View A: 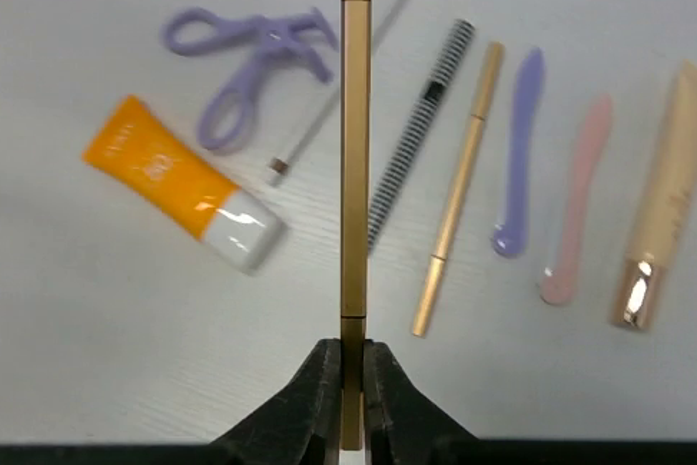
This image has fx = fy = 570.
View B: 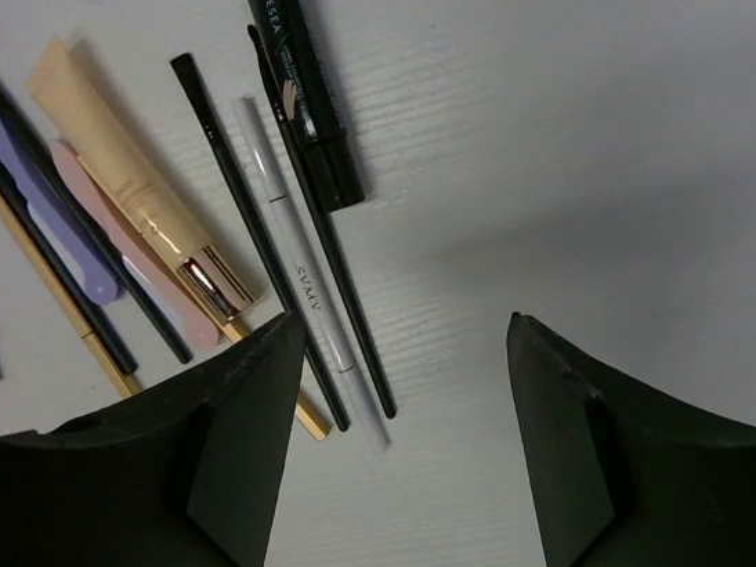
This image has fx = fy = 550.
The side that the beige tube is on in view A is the right.
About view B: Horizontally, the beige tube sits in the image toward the left.
